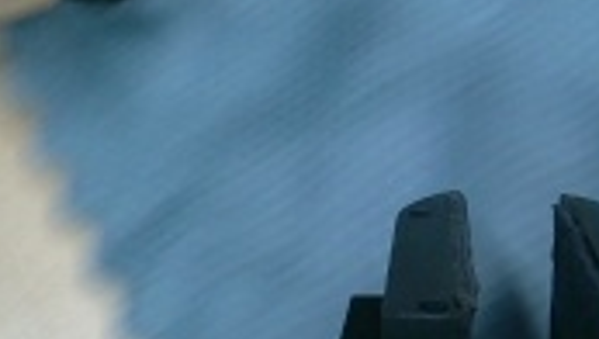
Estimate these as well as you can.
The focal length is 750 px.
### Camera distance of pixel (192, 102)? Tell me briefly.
That's 14.1 centimeters.

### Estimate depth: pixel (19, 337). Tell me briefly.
It's 13.7 centimeters away.

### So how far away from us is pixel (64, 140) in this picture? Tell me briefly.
Around 15.2 centimeters.

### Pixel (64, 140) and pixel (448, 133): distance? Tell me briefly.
Approximately 7.2 centimeters.

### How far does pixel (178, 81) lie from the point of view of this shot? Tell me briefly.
It's roughly 15.0 centimeters from the lens.

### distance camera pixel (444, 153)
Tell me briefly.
About 12.6 centimeters from the camera.

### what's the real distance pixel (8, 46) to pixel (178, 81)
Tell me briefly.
Roughly 4.4 centimeters.

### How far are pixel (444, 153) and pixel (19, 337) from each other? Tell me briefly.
Just about 7.9 centimeters.

